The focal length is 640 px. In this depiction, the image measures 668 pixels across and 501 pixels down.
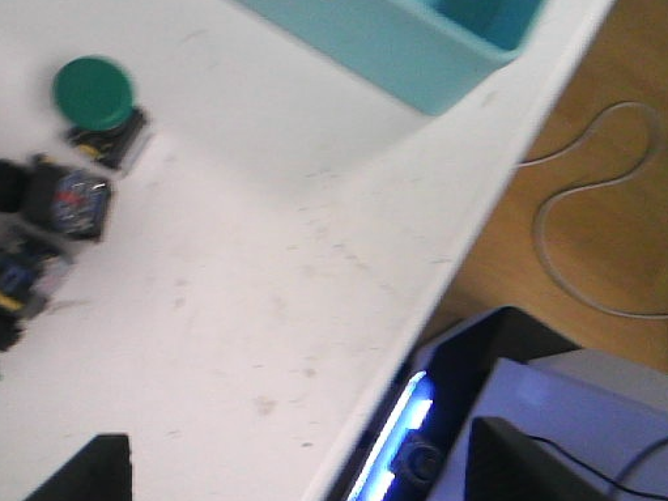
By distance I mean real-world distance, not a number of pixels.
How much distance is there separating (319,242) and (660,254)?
0.875 meters

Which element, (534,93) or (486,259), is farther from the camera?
(486,259)

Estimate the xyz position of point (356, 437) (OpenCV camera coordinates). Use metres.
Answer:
(0.013, 0.110, 0.381)

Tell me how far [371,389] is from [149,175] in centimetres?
18.2

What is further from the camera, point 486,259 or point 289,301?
point 486,259

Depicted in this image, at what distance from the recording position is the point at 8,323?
0.306m

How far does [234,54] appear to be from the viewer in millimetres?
392

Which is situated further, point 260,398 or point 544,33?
point 544,33

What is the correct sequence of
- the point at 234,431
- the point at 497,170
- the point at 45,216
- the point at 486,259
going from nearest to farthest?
1. the point at 45,216
2. the point at 234,431
3. the point at 497,170
4. the point at 486,259

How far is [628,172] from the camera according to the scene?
1.081 m

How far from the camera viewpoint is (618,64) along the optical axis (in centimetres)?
109.4

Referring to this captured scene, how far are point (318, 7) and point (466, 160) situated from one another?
13.2 cm

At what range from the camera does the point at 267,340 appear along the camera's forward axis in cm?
37.6

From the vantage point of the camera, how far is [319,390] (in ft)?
1.243

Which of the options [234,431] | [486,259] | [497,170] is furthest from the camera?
[486,259]

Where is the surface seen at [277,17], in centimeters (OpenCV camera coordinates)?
(-3.4, -14.1, 38.9)

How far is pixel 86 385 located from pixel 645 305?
0.954 metres

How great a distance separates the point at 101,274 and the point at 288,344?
0.115 m

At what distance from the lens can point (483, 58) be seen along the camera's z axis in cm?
32.0

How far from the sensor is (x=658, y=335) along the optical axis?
1063 mm

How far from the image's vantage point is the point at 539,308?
1029mm

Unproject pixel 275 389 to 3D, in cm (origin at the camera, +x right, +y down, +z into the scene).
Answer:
(-3.4, 8.1, 37.4)

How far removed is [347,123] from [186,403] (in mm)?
194
